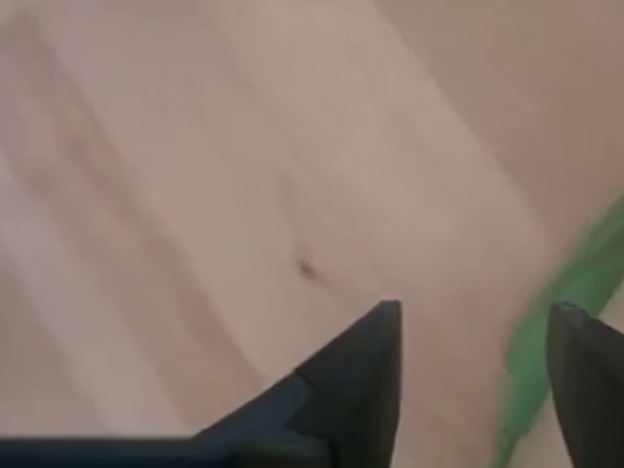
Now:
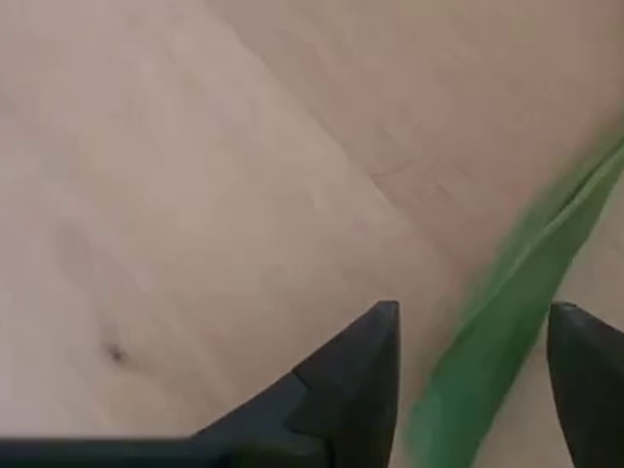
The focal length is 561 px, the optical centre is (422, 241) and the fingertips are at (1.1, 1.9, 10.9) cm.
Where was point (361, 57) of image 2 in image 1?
[502, 76]
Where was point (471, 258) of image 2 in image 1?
[569, 238]
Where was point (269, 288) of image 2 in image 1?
[419, 240]
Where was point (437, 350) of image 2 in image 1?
[530, 306]
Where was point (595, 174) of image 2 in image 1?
out of view
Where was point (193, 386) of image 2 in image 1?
[356, 300]
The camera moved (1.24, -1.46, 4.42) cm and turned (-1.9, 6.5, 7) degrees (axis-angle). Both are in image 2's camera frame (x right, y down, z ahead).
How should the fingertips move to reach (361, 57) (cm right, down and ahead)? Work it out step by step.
Match in image 1: (502, 76)
Lens distortion: small
With the camera's turn undone = (502, 76) rotated by (1.9, -6.5, -7) degrees = (417, 52)
Shift in x = 417 - 361 = 56 px
Pixels from centre = 417 - 422 = -5 px
Depth = (focal length * move right - pixels from centre * move ahead) / shift = (561 * 1.24 - (-5) * 4.42) / 56 = (695.64 - (-22.1)) / 56 = 717.74 / 56 = 12.8 cm
Right of the camera = (x - centre x) * depth / focal length = (361 - 422) * 12.8 / 561 = -1.4 cm
Down from the camera = (y - centre y) * depth / focal length = (57 - 241) * 12.8 / 561 = -4.2 cm
Offset = (right, down, depth) - fingertips = (-1.4, -4.2, 12.8) - (1.1, 1.9, 10.9) = (-2.5, -6.1, 1.9) cm
If I closed now, would that point be between the fingertips? no
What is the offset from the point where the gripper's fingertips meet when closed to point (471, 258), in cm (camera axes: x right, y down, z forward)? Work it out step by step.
Match in image 1: (569, 238)
Lens distortion: small
With the camera's turn undone = (569, 238) rotated by (1.9, -6.5, -7) degrees = (500, 206)
Shift in y = 206 - 258 = -52 px
Pixels from centre = 206 - 241 = -35 px
Depth = (focal length * move down - pixels from centre * move ahead) / shift = (561 * (-1.46) - (-35) * 4.42) / (-52) = (-819.06 - (-154.7)) / (-52) = -664.36 / (-52) = 12.8 cm
Right of the camera = (x - centre x) * depth / focal length = (471 - 422) * 12.8 / 561 = 1.1 cm
Down from the camera = (y - centre y) * depth / focal length = (258 - 241) * 12.8 / 561 = 0.4 cm
Offset = (right, down, depth) - fingertips = (1.1, 0.4, 12.8) - (1.1, 1.9, 10.9) = (0.0, -1.5, 1.9) cm
If I closed now, would that point be between the fingertips? no
